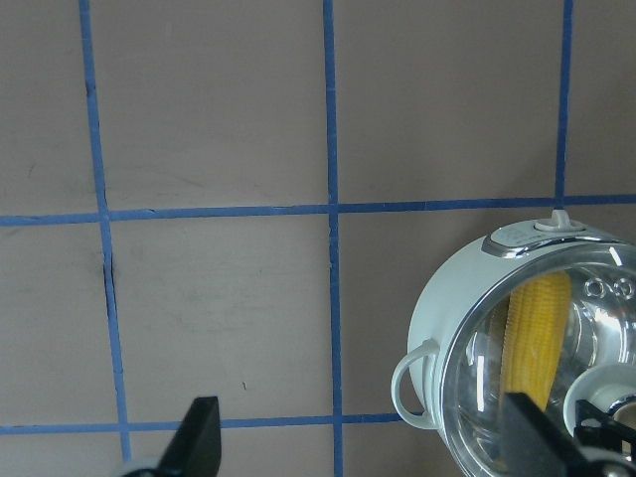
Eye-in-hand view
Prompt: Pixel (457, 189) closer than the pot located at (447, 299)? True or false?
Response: false

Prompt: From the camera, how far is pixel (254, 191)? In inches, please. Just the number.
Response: 18.9

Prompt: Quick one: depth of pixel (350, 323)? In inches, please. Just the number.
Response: 19.9

